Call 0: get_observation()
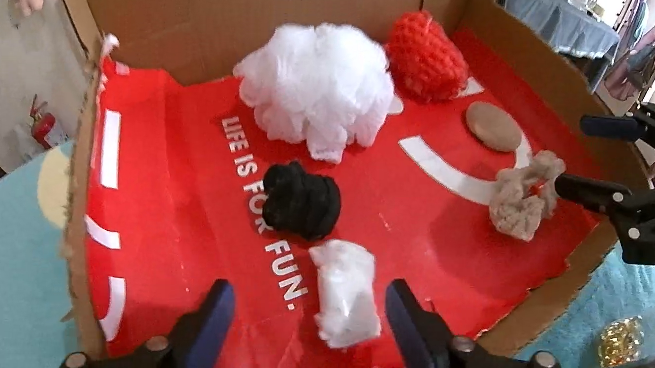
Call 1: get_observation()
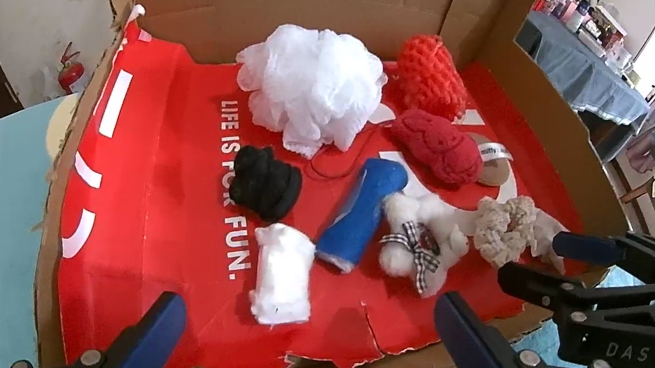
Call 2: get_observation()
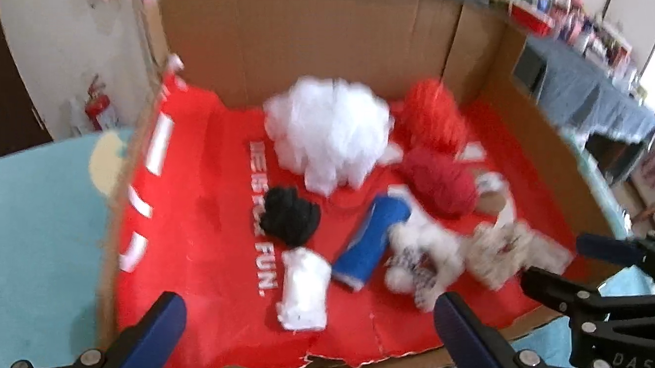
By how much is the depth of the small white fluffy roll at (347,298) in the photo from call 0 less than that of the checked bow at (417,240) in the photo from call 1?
1 inch.
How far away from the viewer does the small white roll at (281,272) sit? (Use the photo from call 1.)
~6 inches.
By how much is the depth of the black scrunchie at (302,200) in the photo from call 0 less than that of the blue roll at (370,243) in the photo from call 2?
2 inches.
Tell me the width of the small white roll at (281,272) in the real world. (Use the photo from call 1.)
~1 inch.
